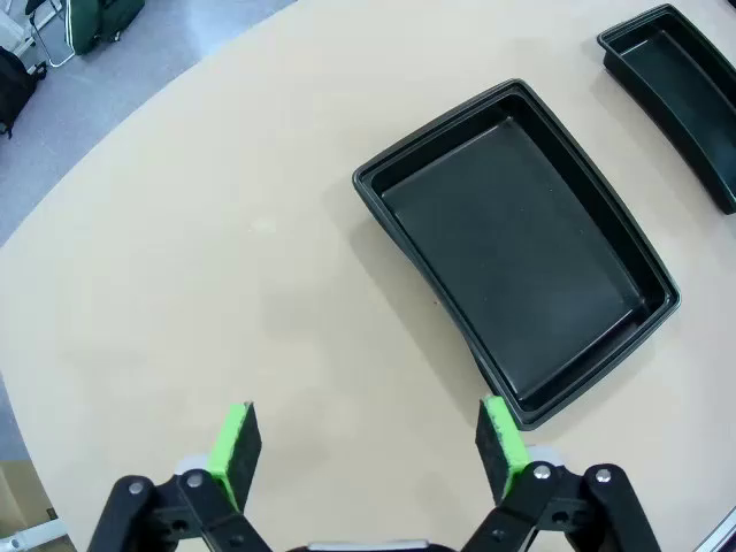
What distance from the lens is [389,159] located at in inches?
10.03

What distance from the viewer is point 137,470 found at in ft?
0.86

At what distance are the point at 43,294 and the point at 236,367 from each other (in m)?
0.22

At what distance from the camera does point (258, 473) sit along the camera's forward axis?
25.4 centimetres

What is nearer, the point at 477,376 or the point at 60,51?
the point at 477,376

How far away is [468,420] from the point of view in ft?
0.81

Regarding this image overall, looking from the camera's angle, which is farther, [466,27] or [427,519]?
[466,27]

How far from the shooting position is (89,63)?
1.50 metres

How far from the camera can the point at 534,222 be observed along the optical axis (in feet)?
0.86

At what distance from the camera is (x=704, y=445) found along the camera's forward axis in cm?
21.7

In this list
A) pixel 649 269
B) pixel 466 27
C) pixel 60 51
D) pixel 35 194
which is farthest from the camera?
pixel 60 51

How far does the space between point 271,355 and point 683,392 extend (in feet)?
0.97

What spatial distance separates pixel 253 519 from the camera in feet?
0.82

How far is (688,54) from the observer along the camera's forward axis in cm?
26.9

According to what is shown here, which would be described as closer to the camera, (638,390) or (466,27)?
(638,390)

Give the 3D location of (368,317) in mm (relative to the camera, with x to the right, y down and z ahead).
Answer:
(0, 23, 265)

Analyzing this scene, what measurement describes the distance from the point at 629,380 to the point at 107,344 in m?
0.39

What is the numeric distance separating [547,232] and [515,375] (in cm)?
9.7

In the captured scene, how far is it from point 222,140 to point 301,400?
0.21 m

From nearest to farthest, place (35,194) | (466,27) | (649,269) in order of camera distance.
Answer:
(649,269) < (466,27) < (35,194)

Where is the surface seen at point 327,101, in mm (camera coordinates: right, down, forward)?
(-32, -139, 298)

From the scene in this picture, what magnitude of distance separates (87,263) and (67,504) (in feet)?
0.73

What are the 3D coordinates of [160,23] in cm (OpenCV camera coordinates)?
(-95.9, -119.1, 147.3)
